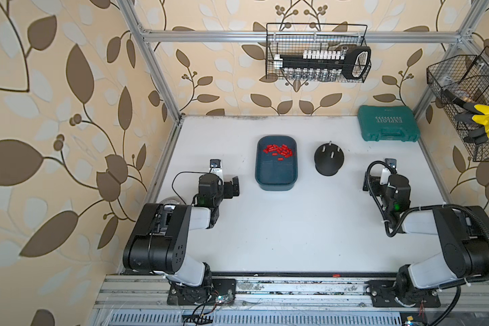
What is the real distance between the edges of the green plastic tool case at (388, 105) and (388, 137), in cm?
16.4
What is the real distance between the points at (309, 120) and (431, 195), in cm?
60.7
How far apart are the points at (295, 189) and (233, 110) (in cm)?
51.8
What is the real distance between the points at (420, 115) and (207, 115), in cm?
105.5
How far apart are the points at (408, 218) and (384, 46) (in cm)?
67.2
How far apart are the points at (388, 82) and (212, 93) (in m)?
0.805
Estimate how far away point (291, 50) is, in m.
0.963
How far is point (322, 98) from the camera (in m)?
1.186
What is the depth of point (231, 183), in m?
0.865
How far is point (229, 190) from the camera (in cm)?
87.1
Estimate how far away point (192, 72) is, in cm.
108.3
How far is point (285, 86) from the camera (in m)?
1.132
